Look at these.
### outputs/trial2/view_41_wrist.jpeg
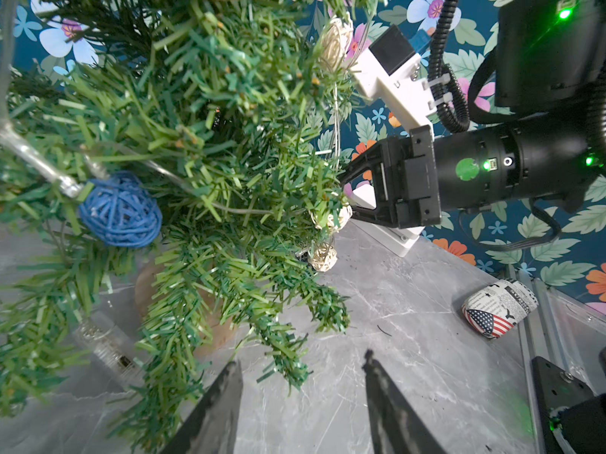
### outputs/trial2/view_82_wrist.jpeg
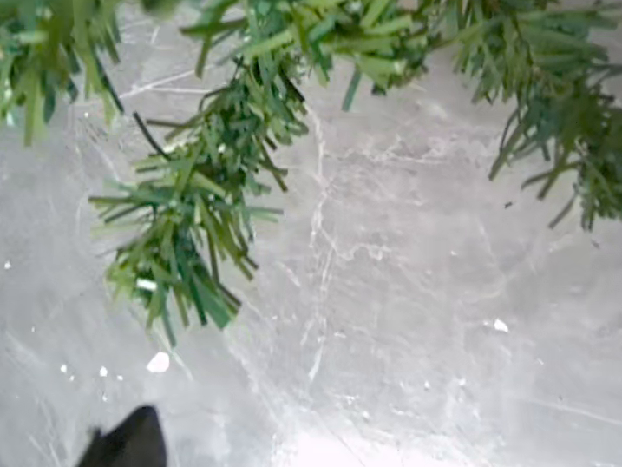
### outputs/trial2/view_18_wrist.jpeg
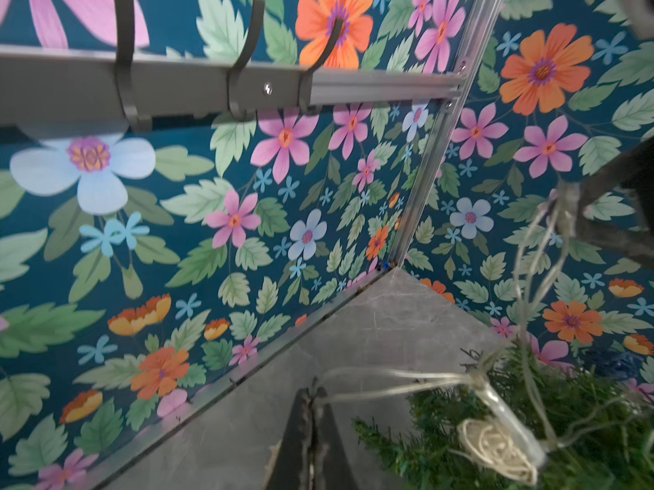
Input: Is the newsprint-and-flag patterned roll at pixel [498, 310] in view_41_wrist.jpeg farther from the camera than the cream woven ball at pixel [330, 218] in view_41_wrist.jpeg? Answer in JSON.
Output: {"value": true}
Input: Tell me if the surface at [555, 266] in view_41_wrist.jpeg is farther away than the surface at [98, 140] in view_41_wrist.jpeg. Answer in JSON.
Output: {"value": true}
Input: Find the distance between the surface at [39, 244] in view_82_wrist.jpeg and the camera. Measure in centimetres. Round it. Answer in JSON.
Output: {"value_cm": 37}
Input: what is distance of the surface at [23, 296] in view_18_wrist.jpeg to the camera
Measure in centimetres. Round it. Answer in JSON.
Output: {"value_cm": 21}
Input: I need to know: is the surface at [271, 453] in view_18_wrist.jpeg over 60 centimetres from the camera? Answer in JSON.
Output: {"value": false}
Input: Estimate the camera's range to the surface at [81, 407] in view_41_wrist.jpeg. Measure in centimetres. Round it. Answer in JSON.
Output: {"value_cm": 21}
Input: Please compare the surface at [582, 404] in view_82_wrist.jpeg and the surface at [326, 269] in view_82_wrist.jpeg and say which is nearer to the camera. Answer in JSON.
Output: {"value": "surface at [582, 404] in view_82_wrist.jpeg"}
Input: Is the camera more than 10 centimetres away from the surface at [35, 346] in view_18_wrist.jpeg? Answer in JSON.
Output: {"value": true}
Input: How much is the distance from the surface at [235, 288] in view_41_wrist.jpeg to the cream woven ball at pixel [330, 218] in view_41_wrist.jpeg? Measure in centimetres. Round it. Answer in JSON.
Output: {"value_cm": 8}
